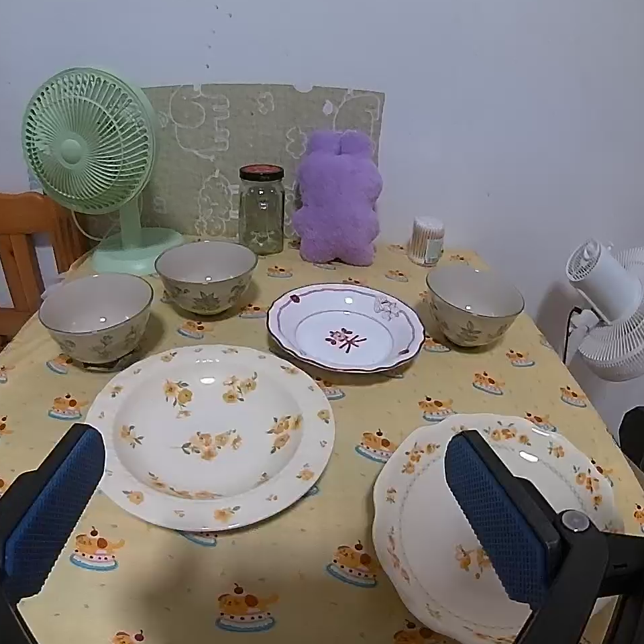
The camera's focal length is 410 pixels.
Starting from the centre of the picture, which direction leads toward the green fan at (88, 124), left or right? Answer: left
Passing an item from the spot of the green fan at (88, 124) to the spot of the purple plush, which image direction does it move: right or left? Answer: right
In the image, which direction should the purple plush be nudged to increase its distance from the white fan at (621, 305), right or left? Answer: left
